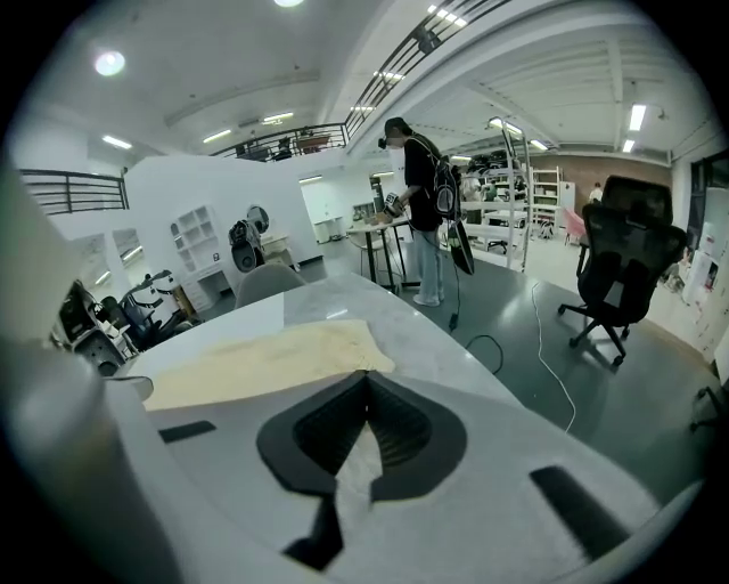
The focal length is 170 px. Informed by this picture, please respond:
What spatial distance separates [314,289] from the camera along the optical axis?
526 millimetres

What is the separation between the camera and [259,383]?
0.732 feet

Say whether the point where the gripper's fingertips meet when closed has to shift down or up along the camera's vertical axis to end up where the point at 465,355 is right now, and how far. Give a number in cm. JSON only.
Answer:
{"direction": "down", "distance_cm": 4.6}

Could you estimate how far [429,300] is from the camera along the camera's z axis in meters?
1.508

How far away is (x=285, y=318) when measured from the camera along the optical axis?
15.89 inches

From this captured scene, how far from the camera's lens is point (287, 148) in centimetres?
412.6

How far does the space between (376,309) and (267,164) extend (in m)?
4.120

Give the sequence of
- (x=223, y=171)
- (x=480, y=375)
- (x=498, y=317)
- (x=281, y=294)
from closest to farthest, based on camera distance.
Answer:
(x=480, y=375)
(x=281, y=294)
(x=498, y=317)
(x=223, y=171)

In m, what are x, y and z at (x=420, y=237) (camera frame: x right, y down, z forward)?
(0.423, -0.370, 1.273)

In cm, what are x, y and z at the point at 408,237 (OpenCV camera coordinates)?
(92.1, -104.6, 363.2)

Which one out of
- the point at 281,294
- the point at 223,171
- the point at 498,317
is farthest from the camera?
the point at 223,171

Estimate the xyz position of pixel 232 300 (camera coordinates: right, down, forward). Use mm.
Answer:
(-2560, 287, 2821)

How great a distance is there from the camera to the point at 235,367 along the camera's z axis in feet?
0.856

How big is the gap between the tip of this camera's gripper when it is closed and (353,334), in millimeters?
164

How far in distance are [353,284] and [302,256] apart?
3576mm

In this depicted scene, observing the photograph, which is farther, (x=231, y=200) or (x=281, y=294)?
(x=231, y=200)

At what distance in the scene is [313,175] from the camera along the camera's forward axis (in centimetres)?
495.5

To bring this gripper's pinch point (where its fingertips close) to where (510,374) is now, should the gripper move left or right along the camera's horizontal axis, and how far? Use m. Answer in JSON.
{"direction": "right", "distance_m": 0.855}

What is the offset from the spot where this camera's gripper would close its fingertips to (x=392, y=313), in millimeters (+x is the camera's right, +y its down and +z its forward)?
(59, 2, 233)

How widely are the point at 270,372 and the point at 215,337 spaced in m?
0.311

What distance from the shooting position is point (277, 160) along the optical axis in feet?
13.577

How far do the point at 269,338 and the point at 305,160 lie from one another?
5.662 meters

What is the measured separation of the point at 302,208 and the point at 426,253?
10.385ft

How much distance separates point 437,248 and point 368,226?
692 mm

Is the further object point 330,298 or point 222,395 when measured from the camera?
point 330,298

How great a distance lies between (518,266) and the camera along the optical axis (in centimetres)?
194.1

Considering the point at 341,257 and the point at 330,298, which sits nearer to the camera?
the point at 330,298
